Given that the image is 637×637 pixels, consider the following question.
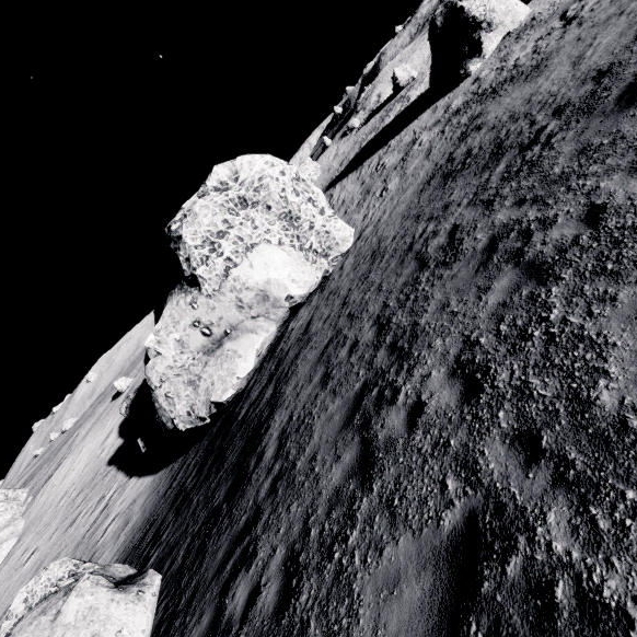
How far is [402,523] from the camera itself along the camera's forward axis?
170 inches

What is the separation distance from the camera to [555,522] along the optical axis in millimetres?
3030

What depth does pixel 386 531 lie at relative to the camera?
4.44 m

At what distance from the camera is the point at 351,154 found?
113ft

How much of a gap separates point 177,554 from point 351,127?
146ft

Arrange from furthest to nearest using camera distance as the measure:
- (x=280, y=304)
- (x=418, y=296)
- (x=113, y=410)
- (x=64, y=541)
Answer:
(x=113, y=410), (x=64, y=541), (x=280, y=304), (x=418, y=296)

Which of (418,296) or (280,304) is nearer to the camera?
(418,296)

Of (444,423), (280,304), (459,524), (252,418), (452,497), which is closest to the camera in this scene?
(459,524)

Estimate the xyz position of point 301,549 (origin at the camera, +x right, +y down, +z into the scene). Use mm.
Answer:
(-272, 3723, 5588)

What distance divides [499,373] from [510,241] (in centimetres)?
330

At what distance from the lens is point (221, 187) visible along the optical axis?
15.5 meters

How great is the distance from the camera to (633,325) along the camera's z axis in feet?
12.1

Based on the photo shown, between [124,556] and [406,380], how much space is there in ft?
59.2

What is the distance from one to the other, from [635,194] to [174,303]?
16.3 m

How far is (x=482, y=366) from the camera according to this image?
16.7 ft

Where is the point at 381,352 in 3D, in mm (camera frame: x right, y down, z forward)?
(1444, 791, 8017)

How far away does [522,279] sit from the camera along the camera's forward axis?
571 centimetres

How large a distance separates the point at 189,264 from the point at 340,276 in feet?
22.3

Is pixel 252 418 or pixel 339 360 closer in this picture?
pixel 339 360

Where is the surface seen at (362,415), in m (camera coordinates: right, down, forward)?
(0.87, 1.90, 6.84)

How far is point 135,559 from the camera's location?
46.4 ft

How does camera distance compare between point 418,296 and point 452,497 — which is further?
point 418,296

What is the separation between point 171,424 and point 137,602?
10.6 metres
